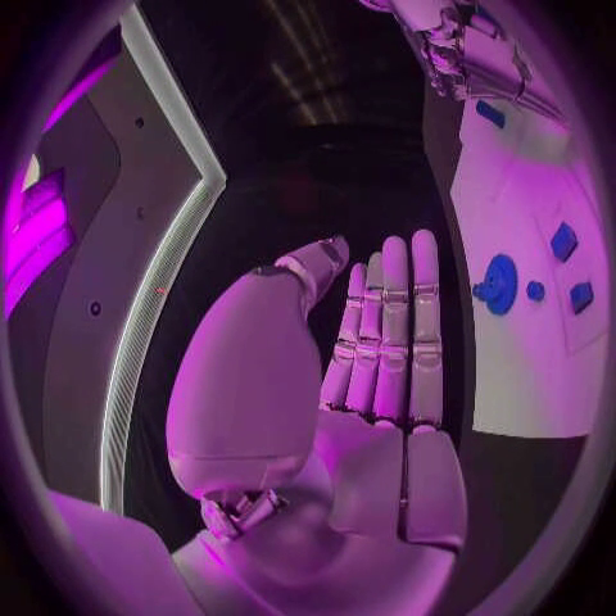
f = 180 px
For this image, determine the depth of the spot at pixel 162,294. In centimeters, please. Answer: Roughly 127.0 centimeters from the viewpoint.
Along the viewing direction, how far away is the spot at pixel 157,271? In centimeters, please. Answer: Estimated at 121.9 centimeters.
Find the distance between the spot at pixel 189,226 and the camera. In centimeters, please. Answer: Estimated at 138.3 centimeters.
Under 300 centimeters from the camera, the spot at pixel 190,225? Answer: yes
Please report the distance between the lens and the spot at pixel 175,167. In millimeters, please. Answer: The depth is 1108 millimeters.
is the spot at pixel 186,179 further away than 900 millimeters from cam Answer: yes
